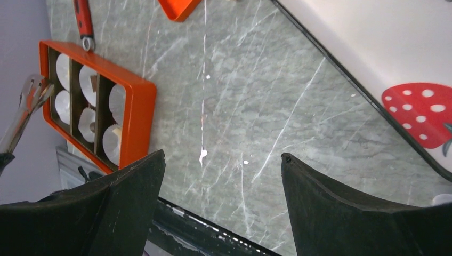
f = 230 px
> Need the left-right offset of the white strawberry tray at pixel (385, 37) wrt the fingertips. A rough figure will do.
162 mm right
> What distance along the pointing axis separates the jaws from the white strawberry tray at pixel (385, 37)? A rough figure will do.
roughly 138 mm
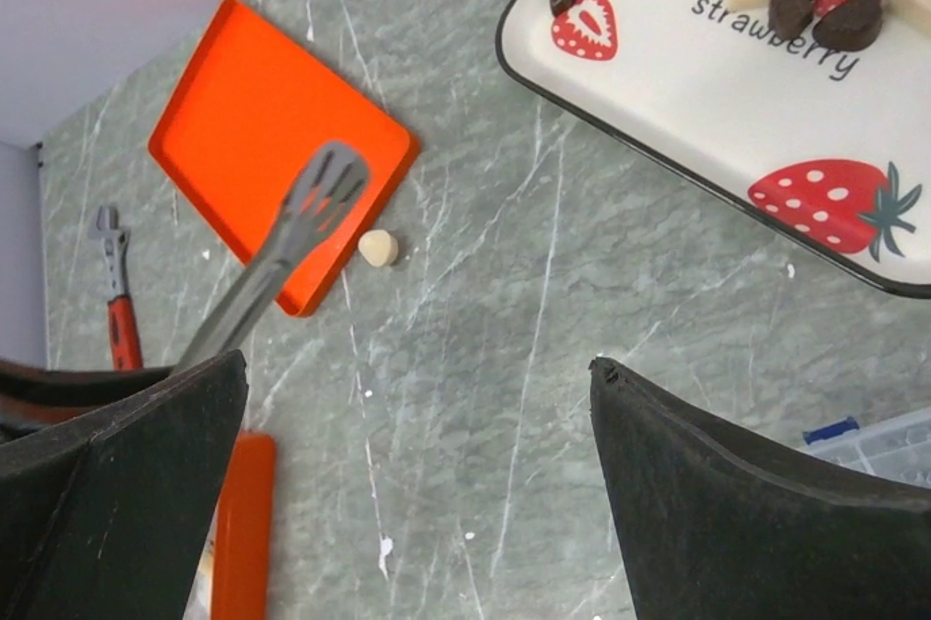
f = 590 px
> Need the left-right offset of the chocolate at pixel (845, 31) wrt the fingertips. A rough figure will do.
245 mm right
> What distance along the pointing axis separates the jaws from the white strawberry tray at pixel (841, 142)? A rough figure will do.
roughly 212 mm
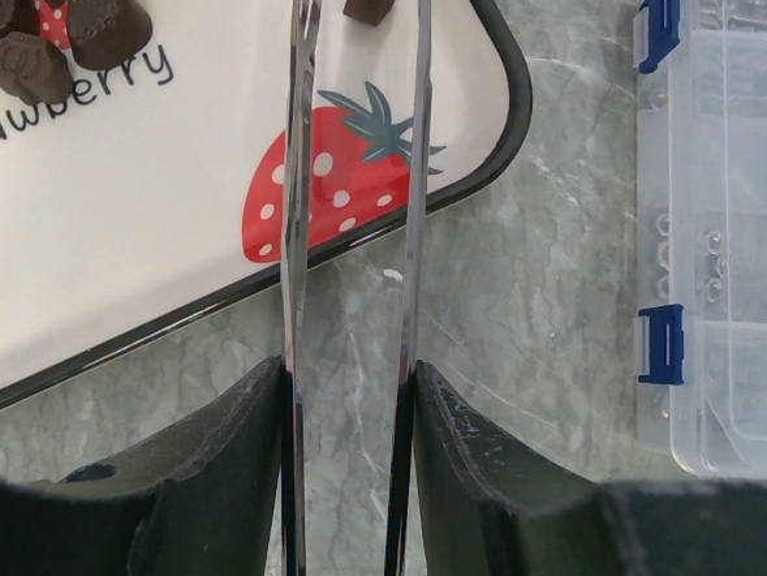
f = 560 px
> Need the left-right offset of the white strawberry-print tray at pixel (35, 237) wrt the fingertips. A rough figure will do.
124 mm left
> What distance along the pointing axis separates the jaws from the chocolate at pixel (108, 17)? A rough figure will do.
roughly 134 mm
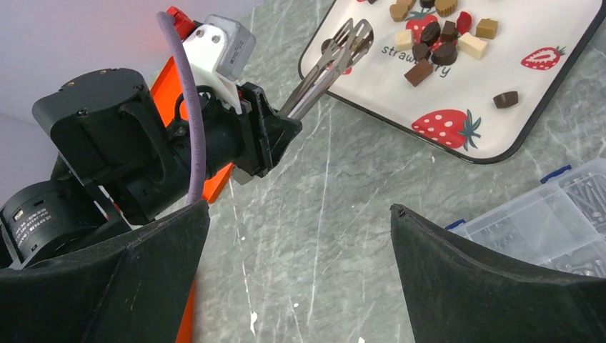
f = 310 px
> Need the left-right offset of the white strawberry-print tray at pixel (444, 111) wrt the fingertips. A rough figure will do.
192 mm right
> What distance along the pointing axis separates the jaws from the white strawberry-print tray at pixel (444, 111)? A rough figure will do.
roughly 254 mm
